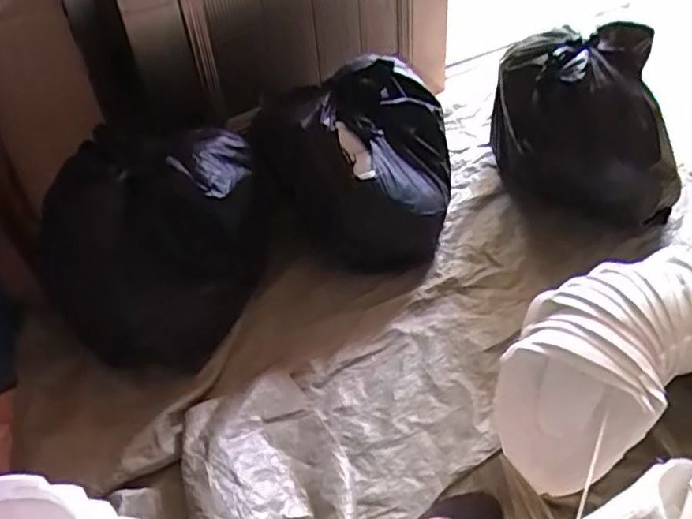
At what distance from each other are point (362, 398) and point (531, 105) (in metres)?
0.606

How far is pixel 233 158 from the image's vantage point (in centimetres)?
104.2

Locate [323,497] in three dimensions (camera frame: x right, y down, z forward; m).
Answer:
(-0.030, 0.316, 0.839)

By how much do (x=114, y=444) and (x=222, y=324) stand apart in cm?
26.0

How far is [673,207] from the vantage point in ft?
4.141

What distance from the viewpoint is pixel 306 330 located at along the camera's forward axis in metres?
1.111

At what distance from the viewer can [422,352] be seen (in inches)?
41.00

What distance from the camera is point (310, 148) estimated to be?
3.514ft

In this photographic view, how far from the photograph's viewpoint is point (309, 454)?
0.906 meters

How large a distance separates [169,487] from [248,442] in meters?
0.124

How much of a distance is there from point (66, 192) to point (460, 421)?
2.265 feet

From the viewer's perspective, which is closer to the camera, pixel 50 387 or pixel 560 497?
pixel 560 497

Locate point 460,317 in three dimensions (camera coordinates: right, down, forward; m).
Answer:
(0.199, 0.101, 1.100)

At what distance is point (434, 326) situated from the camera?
108.8cm

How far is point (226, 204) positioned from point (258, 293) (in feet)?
0.630

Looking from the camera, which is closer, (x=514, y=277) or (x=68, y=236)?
(x=68, y=236)

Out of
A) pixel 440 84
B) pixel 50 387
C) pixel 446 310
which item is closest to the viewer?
pixel 50 387

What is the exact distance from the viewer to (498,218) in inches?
51.10

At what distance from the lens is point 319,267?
44.22 inches

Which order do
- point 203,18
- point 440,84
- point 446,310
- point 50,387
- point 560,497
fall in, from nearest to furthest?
1. point 560,497
2. point 50,387
3. point 446,310
4. point 203,18
5. point 440,84

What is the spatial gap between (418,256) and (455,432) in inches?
13.96

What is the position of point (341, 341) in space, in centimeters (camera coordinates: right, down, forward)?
(-0.8, 13.6, 104.3)
